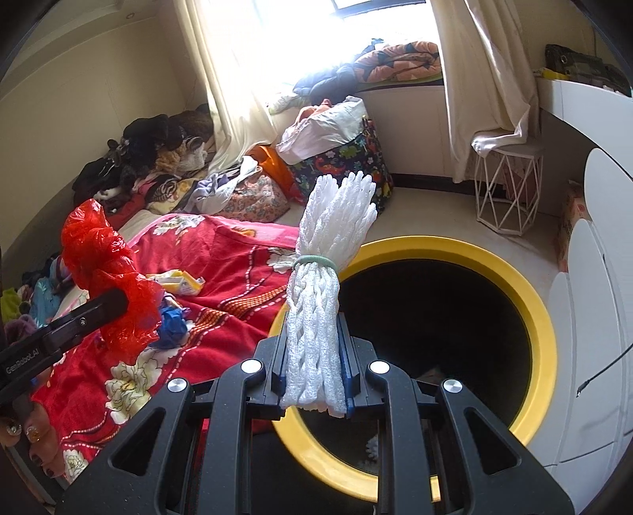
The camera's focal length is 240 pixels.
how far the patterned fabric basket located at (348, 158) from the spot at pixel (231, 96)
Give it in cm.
111
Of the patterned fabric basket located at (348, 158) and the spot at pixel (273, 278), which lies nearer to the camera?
spot at pixel (273, 278)
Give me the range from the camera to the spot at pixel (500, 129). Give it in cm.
74
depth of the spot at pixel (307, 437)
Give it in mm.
143
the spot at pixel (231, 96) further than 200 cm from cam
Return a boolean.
False
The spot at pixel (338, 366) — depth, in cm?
8
